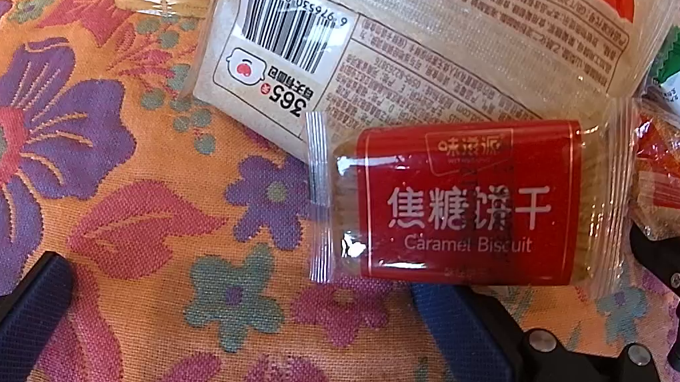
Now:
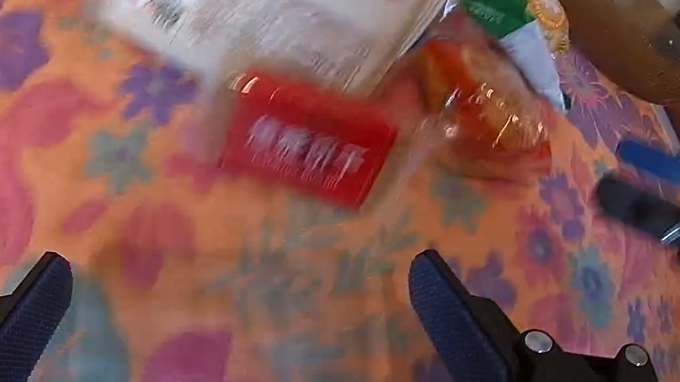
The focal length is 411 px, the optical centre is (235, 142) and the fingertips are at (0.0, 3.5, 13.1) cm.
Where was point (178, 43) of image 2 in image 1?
[307, 139]
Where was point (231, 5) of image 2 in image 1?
[380, 87]
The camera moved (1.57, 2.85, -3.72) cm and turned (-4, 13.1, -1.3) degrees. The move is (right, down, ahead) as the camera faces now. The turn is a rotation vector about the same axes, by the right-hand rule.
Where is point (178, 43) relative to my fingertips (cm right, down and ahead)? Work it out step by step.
Same point in image 1: (307, 139)
Lens distortion: small
With the camera's turn undone = (307, 139) rotated by (4, -13.1, 1.3) degrees = (213, 111)
Shift in y = 111 - 43 = 68 px
Pixels from centre = 111 - 142 = -31 px
Depth = (focal length × move down - pixels from centre × move ahead) / shift = (411 × 2.85 - (-31) × (-3.72)) / 68 = (1171.35 - 115.32) / 68 = 1056.03 / 68 = 15.5 cm
Right of the camera = (x - centre x) × depth / focal length = (178 - 235) × 15.5 / 411 = -2.1 cm
Down from the camera = (y - centre y) × depth / focal length = (43 - 142) × 15.5 / 411 = -3.7 cm
Offset = (right, down, depth) - fingertips = (-2.1, -3.7, 15.5) - (0.0, 3.5, 13.1) = (-2.1, -7.2, 2.4) cm
Would closing now pinch that exact spot? no
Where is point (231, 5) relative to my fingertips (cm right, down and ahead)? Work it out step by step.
Same point in image 1: (380, 87)
Lens distortion: small
With the camera's turn undone = (380, 87) rotated by (4, -13.1, 1.3) degrees = (283, 63)
Shift in y = 63 - 5 = 58 px
Pixels from centre = 63 - 142 = -79 px
Depth = (focal length × move down - pixels from centre × move ahead) / shift = (411 × 2.85 - (-79) × (-3.72)) / 58 = (1171.35 - 293.88) / 58 = 877.47 / 58 = 15.1 cm
Right of the camera ≈ -0.2 cm
Down from the camera ≈ -5.2 cm
Offset = (right, down, depth) - fingertips = (-0.2, -5.2, 15.1) - (0.0, 3.5, 13.1) = (-0.2, -8.7, 2.0) cm
Would closing now pinch that exact spot? no
